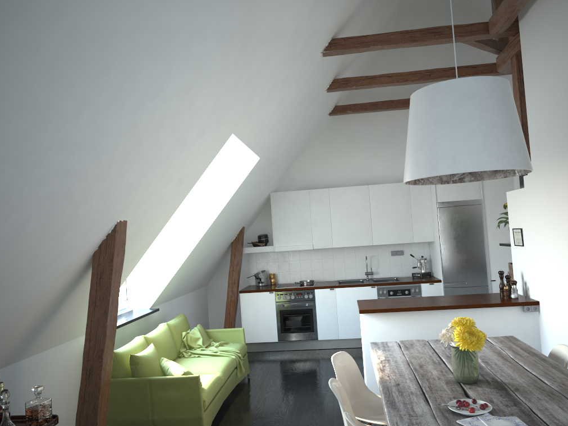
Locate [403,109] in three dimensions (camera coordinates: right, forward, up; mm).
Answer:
(1817, 7588, 1582)

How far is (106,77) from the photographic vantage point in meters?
2.20

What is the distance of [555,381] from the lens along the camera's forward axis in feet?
9.04

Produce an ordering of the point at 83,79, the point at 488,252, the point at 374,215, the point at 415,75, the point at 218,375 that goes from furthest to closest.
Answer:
the point at 374,215 > the point at 488,252 > the point at 415,75 > the point at 218,375 > the point at 83,79

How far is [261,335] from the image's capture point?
7.31 metres

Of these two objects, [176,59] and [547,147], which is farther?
[547,147]

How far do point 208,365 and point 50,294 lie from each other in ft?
7.20

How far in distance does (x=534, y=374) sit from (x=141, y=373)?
293 cm

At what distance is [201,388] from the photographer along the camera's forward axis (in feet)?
13.8

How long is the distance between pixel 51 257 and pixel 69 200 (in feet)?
1.51

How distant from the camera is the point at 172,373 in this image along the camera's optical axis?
417cm

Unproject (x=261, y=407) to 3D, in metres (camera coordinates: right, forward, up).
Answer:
(-0.22, 4.96, -1.94)

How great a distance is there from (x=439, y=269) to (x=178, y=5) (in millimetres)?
5831

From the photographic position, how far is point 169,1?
2245 mm

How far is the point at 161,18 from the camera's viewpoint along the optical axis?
2276 mm

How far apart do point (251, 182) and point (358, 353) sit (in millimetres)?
2812

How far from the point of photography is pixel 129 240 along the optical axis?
375cm

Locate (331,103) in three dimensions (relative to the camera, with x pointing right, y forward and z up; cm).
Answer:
(69, 727, 160)

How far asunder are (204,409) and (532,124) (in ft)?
12.5

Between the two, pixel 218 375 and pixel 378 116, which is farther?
pixel 378 116

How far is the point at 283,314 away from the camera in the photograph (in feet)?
23.9

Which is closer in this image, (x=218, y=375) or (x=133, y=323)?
(x=218, y=375)

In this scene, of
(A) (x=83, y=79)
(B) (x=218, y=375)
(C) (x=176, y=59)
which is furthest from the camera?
(B) (x=218, y=375)
